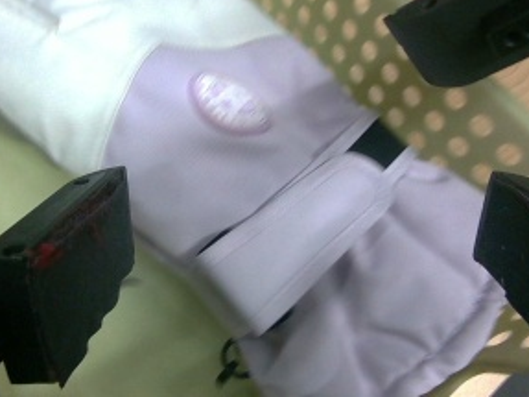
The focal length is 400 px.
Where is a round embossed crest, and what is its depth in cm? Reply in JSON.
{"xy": [233, 109], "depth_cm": 13.4}
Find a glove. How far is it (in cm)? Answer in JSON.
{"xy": [135, 67], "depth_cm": 13.3}
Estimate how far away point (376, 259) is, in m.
0.13
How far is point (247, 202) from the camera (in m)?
0.13
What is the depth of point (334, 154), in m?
0.14
